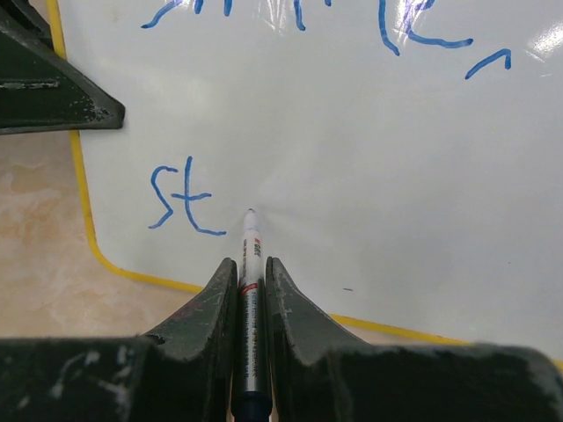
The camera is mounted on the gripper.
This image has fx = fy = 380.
depth reading for pixel 341,208 (inches):
8.3
z offset pixel 79,278 from pixel 492,120 (inches):
4.1
pixel 15,120 vs pixel 515,102 depth delta (inches):
1.0
3D dist pixel 527,298 to pixel 79,278 (inches):
11.6
pixel 458,129 range from camera (inches):
7.1
real distance pixel 492,120 to pixel 458,129 (inches):
0.5
camera-to-pixel 527,298 distance (inches):
8.5
